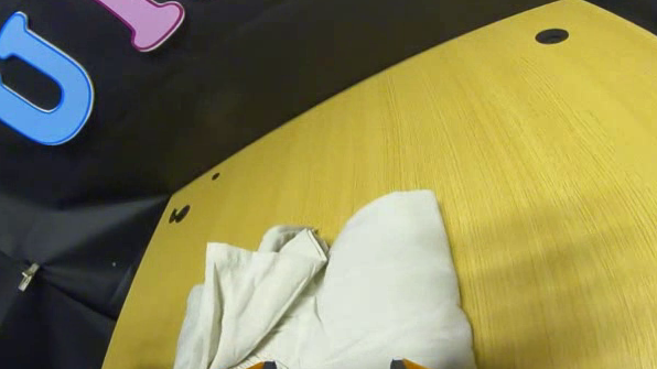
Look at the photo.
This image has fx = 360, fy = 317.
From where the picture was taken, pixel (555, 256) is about 236 mm away.
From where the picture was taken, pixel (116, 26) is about 506 mm away.
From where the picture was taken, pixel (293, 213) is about 527 mm away.
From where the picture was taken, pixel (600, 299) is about 187 mm away.
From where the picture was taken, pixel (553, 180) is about 284 mm away.
